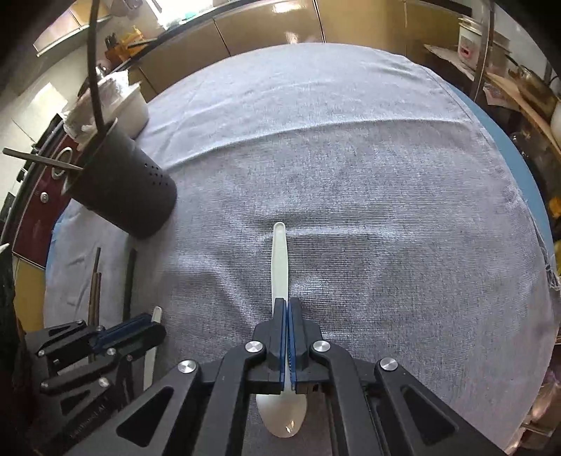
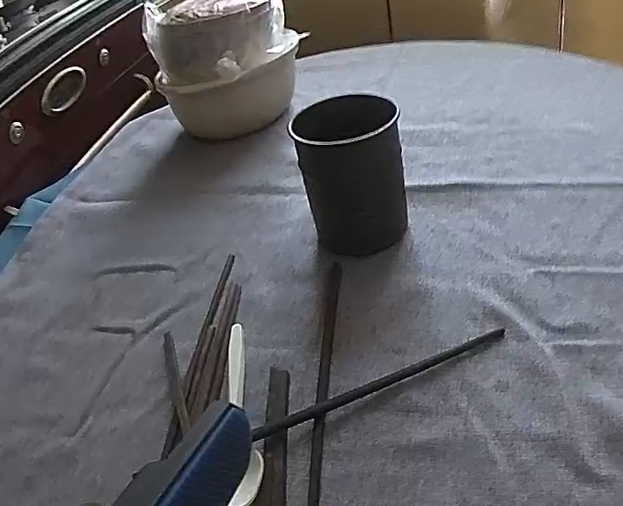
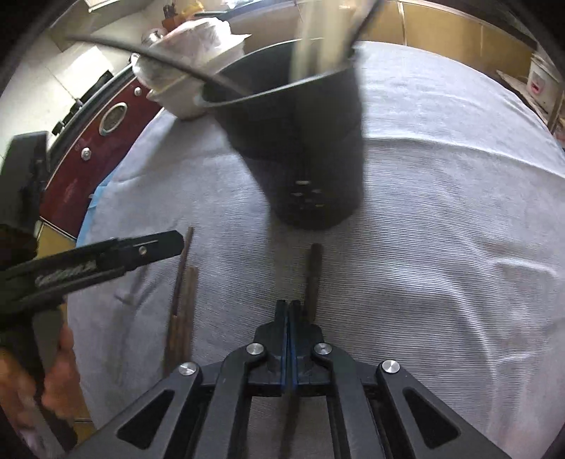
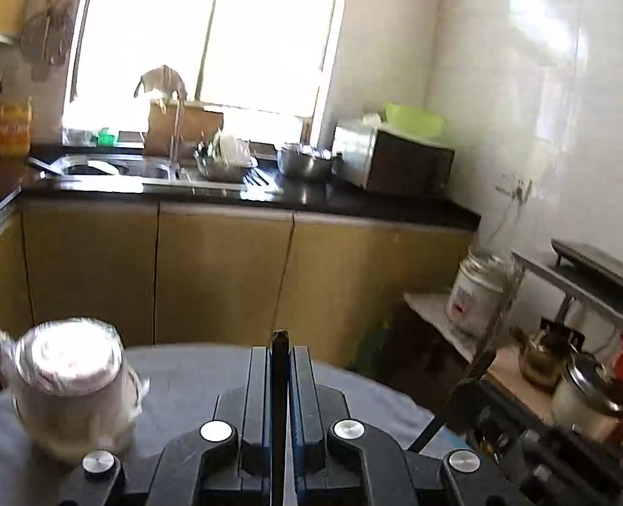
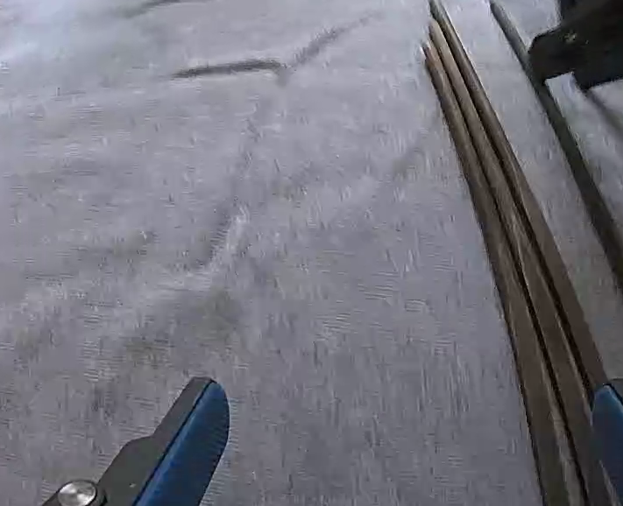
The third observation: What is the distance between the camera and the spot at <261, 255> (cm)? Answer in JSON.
{"value_cm": 15.1}
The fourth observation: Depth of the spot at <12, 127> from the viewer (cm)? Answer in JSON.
{"value_cm": 107.5}
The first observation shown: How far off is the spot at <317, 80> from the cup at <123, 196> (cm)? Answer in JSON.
{"value_cm": 25.3}
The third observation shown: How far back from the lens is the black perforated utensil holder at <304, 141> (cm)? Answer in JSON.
{"value_cm": 7.9}
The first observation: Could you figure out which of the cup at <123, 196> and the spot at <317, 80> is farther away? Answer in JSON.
{"value": "spot at <317, 80>"}
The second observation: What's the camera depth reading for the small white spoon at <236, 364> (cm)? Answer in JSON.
{"value_cm": 35.1}
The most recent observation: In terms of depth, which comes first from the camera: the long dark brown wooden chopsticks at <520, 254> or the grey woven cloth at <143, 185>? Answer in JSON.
{"value": "long dark brown wooden chopsticks"}
